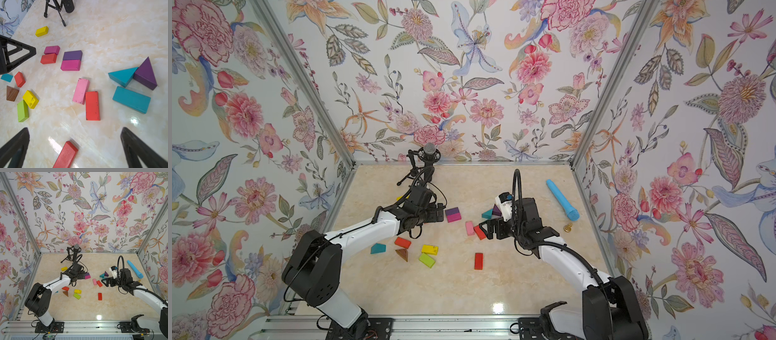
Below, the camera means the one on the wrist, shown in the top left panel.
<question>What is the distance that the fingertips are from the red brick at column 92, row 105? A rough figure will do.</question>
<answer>13cm</answer>
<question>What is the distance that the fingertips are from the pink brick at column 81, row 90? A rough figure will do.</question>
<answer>15cm</answer>
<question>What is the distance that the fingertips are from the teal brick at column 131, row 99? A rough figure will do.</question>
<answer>14cm</answer>
